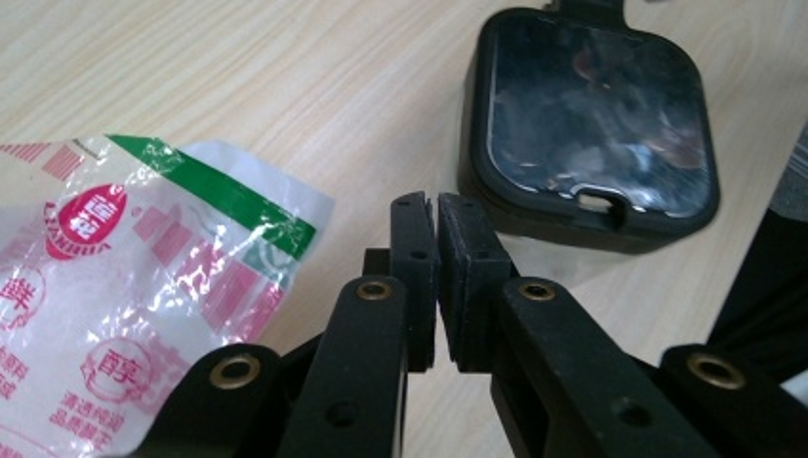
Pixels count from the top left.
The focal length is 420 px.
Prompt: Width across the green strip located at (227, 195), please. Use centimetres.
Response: I'd say 1.0 centimetres.

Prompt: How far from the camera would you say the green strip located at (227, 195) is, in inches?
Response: 5.5 inches from the camera.

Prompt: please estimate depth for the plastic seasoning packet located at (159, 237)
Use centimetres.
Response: 13.5 centimetres.

